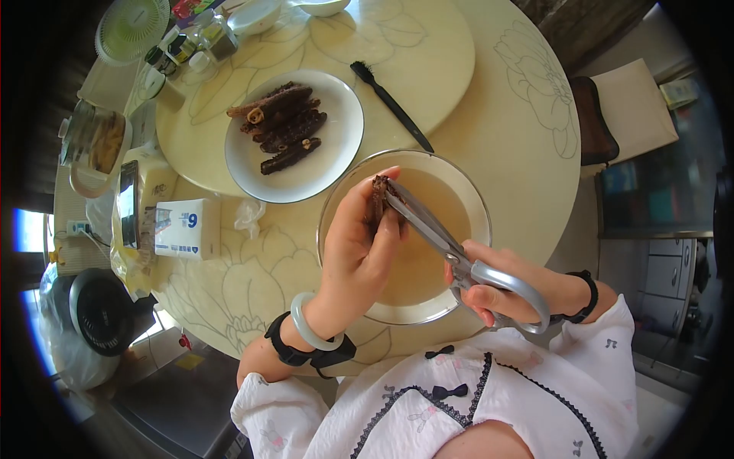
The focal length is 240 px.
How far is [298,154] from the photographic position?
0.270 m

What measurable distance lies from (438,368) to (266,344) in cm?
21.1

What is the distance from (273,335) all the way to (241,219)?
0.184 m

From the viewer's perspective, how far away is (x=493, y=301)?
16.4cm

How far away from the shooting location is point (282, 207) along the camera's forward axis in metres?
0.332

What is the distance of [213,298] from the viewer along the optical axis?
1.066ft

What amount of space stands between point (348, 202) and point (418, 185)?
14.1 cm

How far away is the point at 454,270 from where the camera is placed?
0.662ft

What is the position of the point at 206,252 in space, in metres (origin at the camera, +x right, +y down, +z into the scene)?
(-0.257, 0.040, 0.287)

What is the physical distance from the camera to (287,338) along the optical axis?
22.3 centimetres

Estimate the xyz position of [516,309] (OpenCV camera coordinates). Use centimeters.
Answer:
(11.7, 7.0, 16.0)

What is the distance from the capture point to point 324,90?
0.904 feet

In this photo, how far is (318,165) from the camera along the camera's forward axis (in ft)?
0.930

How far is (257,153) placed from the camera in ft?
0.928

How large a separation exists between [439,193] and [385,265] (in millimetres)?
155

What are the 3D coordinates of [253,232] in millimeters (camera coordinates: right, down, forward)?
(-183, 9, 316)
